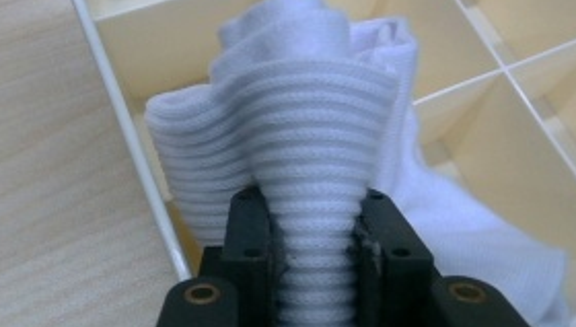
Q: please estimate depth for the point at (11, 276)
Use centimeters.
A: Looks like 14.9 cm.
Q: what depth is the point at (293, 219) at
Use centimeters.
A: Its depth is about 9.1 cm.
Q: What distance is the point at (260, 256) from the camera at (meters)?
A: About 0.075 m from the camera.
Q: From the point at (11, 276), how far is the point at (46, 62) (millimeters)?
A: My estimate is 89 mm.
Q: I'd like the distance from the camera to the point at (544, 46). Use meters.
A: About 0.198 m from the camera.
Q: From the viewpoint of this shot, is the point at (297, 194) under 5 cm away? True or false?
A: false
